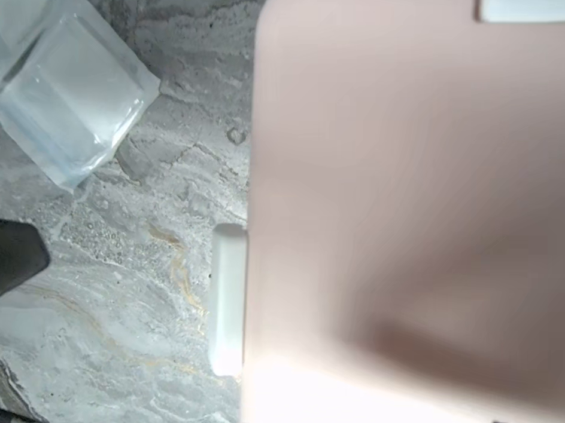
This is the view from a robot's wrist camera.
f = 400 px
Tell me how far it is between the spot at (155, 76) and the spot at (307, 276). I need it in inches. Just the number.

9.5

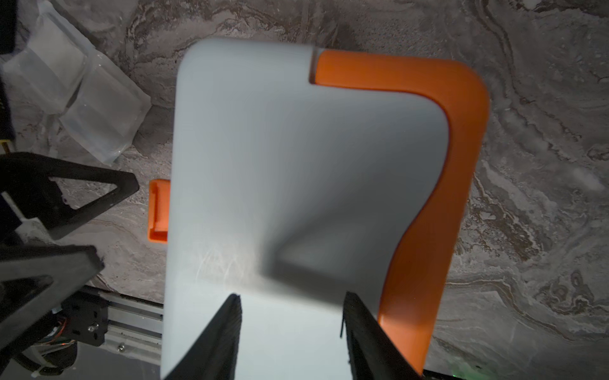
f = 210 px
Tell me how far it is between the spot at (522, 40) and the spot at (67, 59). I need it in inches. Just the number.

21.4

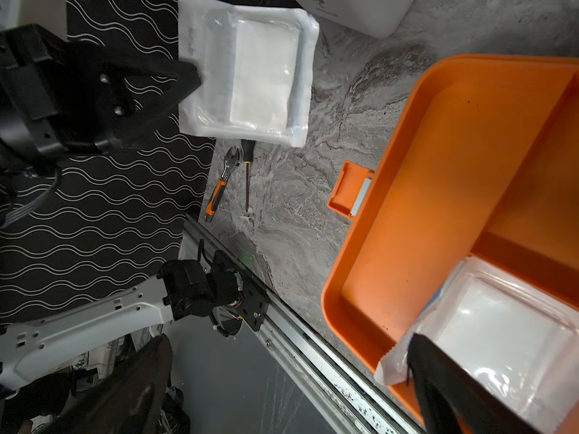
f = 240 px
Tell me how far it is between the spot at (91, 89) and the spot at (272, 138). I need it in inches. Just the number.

5.6

